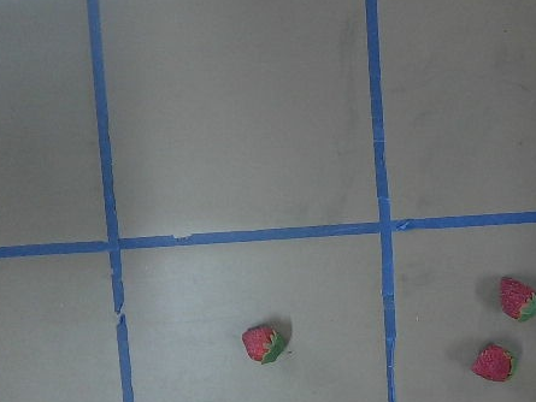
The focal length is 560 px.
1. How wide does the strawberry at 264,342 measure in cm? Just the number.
3.4
